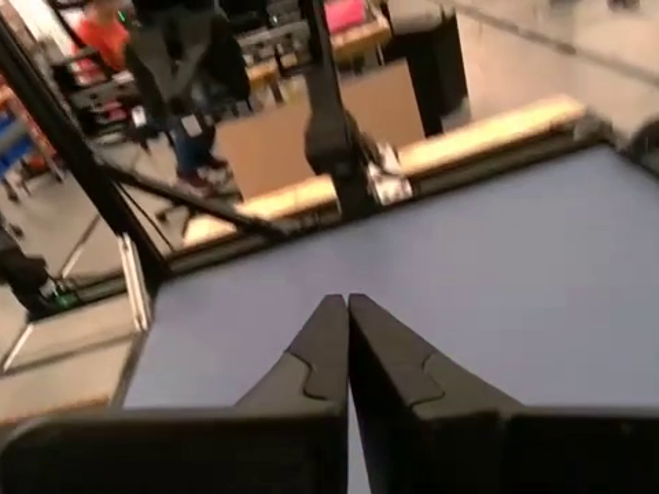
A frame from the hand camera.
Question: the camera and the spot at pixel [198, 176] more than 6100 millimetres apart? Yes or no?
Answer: No

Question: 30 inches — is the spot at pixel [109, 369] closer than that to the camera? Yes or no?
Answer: No

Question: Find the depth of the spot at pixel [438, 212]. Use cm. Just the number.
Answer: 65.1

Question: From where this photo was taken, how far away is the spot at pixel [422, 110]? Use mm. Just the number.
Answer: 2403

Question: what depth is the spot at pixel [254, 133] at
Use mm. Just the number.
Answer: 1647

